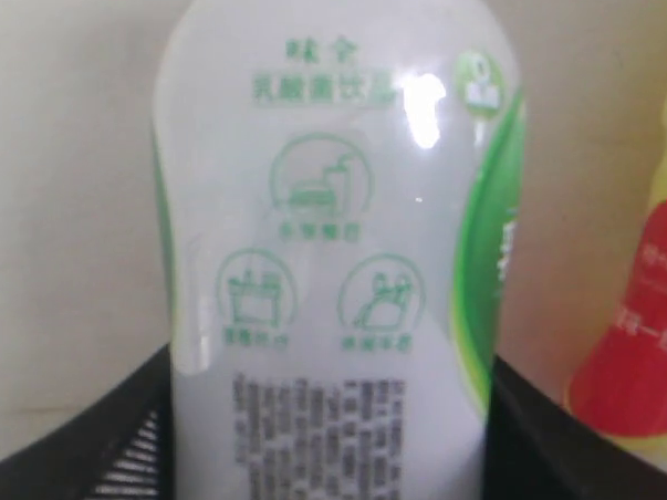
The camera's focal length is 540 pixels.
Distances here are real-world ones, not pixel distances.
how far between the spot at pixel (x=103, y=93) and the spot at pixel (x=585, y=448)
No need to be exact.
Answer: Approximately 139 millimetres.
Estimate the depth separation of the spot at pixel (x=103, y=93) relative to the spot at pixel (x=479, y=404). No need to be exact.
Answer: Approximately 57 millimetres.
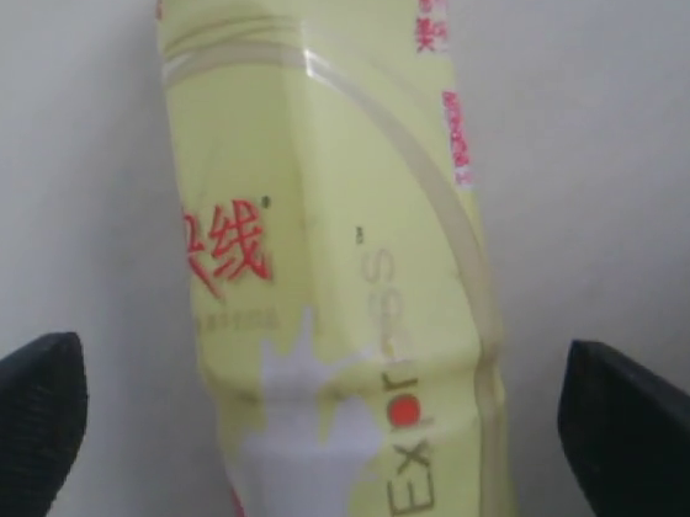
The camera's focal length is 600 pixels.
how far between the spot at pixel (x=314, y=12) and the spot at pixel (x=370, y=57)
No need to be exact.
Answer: Approximately 12 millimetres.
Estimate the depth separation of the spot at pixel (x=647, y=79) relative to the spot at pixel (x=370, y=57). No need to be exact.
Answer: Approximately 48 millimetres.
